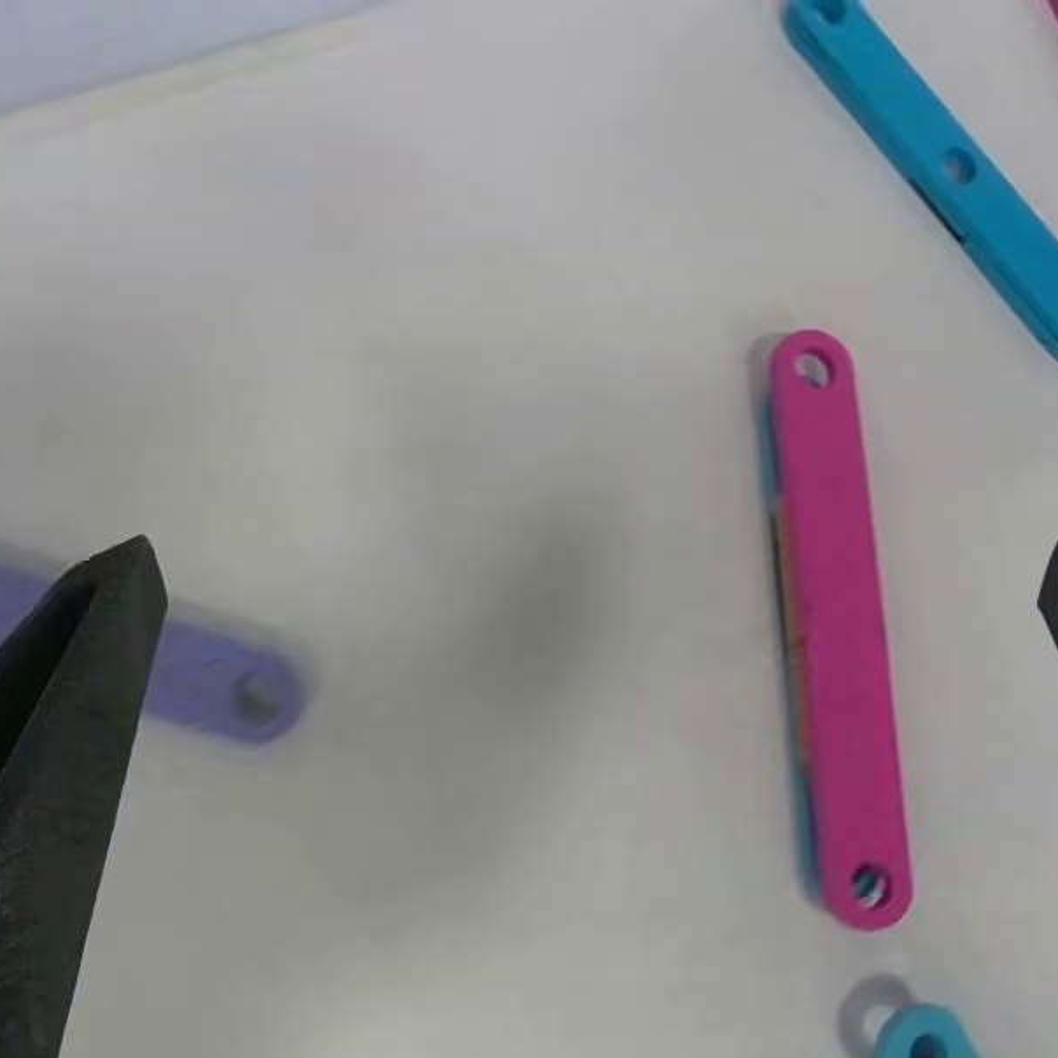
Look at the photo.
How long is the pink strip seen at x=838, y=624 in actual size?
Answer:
12.9 centimetres
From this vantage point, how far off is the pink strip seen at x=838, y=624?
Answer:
24.0 centimetres
